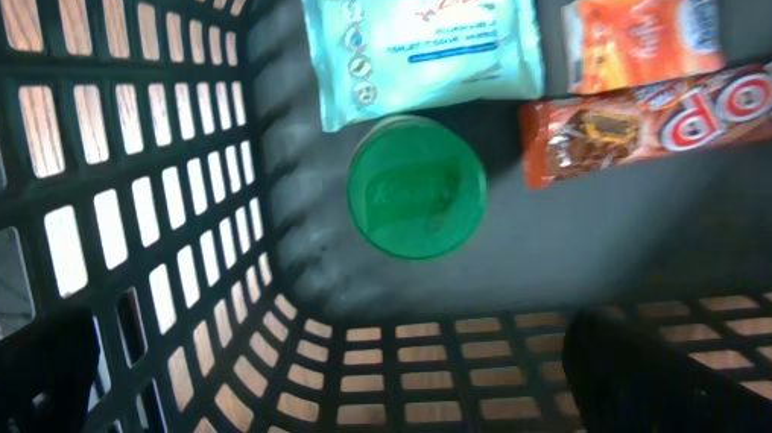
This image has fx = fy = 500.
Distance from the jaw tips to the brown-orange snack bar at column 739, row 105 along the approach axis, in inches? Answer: 7.6 in
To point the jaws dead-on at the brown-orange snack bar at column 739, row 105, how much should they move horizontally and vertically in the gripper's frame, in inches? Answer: right: 9.2 in, down: 0.9 in
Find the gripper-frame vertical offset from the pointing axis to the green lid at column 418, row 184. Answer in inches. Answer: down: 1.6 in
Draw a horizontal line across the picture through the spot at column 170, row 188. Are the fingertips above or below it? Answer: below
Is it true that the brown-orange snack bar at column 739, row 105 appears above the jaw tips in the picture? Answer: yes
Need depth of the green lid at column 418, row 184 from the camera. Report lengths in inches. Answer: 9.1 in
